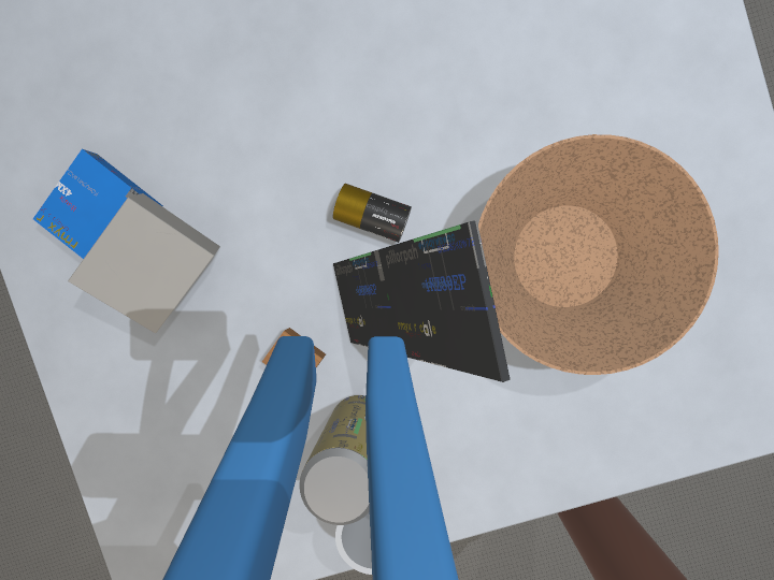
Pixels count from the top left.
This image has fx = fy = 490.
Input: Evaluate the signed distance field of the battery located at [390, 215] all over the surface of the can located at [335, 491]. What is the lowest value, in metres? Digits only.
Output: 0.143
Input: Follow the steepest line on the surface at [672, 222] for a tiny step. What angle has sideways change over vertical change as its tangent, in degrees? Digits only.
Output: 31
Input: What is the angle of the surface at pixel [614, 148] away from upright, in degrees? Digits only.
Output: 30
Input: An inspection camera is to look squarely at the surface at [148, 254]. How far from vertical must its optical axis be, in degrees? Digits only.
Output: 18
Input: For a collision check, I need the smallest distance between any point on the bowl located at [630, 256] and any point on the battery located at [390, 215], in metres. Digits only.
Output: 0.068
